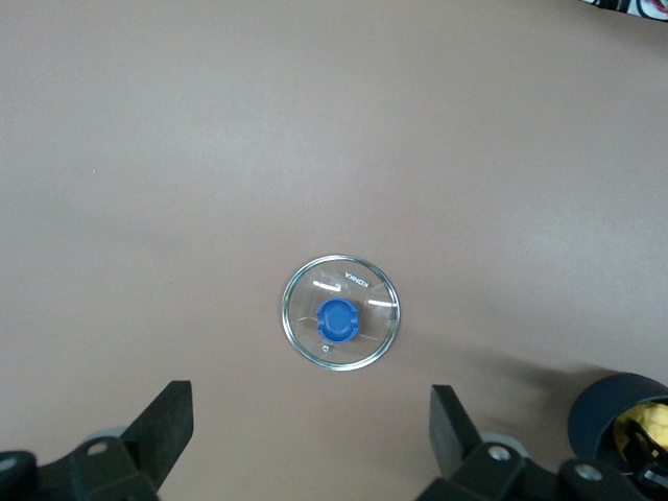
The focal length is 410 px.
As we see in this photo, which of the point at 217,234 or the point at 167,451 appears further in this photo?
the point at 217,234

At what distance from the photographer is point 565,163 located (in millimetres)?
556

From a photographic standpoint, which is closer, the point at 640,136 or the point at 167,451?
the point at 167,451

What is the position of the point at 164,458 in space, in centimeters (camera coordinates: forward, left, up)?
(12.7, 5.5, -6.5)

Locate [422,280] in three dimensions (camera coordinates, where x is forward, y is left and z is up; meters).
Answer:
(0.587, -0.123, -0.037)

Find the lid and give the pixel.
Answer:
[341,311]

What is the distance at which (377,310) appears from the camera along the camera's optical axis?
59.6 cm

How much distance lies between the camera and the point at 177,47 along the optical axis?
1.921 ft

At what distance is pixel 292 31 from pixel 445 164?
0.939 ft

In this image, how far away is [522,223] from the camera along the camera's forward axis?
56.8 centimetres

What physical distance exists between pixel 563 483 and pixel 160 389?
653 millimetres

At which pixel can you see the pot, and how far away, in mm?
(605, 408), 519 mm

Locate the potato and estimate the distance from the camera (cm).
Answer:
(652, 423), 52.4 cm

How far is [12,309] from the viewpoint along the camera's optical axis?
0.644 meters

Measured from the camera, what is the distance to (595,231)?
56.1 centimetres

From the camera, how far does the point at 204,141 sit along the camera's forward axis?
59.5 centimetres

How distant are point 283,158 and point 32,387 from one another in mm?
554

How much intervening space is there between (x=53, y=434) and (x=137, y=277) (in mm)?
306

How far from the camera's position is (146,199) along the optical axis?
61.0cm

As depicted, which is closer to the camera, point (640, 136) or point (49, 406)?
point (640, 136)
